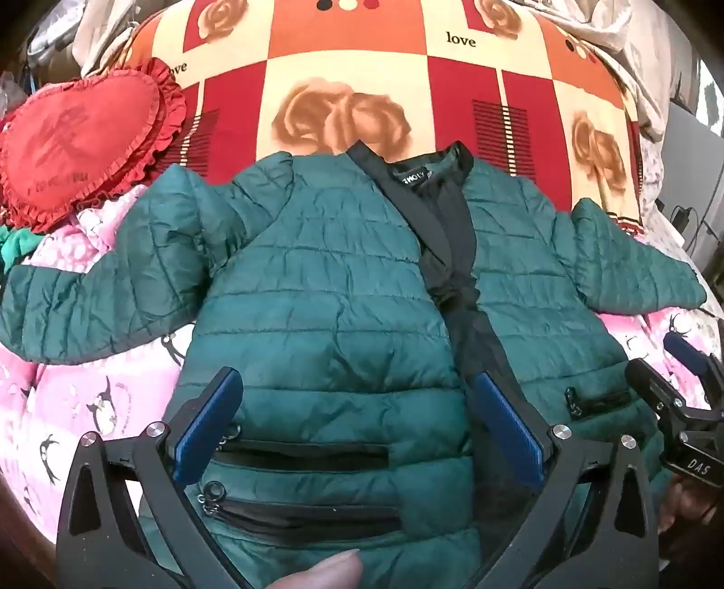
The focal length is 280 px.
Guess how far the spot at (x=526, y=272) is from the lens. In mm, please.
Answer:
299 millimetres.
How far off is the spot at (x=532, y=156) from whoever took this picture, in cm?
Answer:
37.2 centimetres.
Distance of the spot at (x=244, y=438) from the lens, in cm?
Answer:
14.6 centimetres.
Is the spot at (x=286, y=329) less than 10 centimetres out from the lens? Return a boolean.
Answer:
False
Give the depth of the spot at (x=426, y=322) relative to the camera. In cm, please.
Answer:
22.5 centimetres.
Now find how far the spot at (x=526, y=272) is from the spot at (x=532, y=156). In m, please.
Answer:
0.246 metres.
